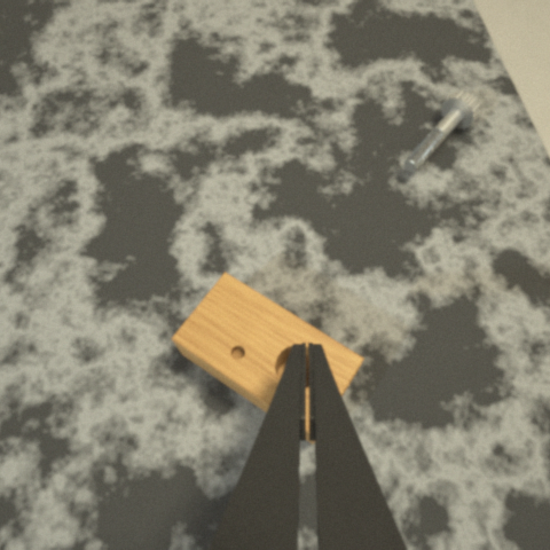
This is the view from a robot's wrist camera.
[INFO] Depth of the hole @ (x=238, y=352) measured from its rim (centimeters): 0.5
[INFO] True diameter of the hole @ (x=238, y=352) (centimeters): 0.6
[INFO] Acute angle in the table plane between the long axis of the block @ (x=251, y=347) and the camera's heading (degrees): 52
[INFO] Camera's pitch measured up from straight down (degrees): 26
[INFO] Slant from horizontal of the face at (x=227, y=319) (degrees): 0
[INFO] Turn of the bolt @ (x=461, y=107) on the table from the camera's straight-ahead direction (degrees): 44
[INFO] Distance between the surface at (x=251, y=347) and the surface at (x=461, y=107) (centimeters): 16.9
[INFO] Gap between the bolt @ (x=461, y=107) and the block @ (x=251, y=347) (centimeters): 10.2
